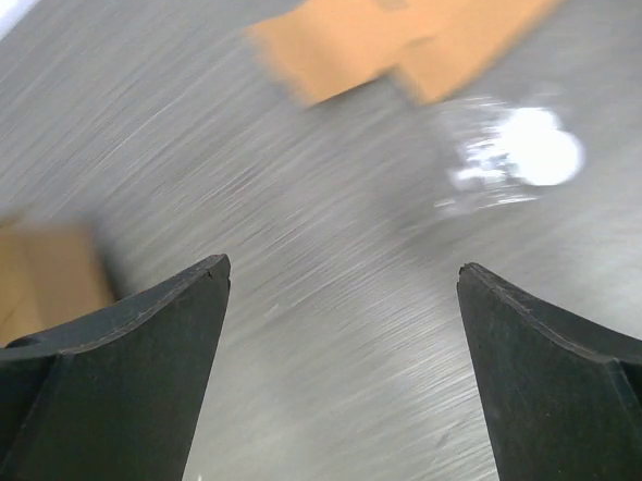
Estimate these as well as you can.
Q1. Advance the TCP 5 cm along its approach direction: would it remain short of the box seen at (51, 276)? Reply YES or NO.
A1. YES.

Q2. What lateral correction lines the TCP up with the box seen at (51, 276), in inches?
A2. 9.5 in left.

